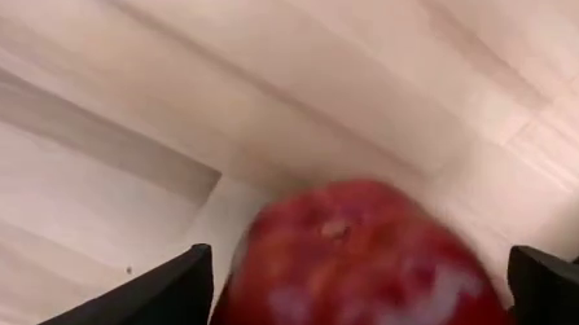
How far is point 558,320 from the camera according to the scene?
81 mm

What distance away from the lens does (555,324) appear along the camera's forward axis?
3.22 inches

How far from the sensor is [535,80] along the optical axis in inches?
4.01

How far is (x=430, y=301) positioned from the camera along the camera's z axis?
7.8 cm

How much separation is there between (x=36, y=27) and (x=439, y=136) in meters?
0.097

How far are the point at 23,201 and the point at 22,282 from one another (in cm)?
3.4

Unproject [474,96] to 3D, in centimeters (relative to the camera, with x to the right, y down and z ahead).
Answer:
(4.7, -1.7, 10.4)

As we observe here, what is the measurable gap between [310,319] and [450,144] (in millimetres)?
63

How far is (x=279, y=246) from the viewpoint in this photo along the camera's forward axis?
0.298 feet

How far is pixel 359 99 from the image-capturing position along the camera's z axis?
104mm

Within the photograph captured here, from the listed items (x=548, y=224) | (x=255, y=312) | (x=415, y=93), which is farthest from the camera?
(x=548, y=224)

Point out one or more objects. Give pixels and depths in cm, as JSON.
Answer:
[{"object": "apple", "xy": [363, 303], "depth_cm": 7.6}]

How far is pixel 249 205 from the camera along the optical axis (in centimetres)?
12.2

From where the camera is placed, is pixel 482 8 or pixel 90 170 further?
pixel 90 170

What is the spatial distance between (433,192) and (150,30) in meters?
0.085

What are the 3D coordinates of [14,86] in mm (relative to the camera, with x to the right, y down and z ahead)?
(-62, -17, 102)

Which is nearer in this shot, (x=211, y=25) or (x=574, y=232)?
(x=211, y=25)

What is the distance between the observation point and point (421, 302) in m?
0.077
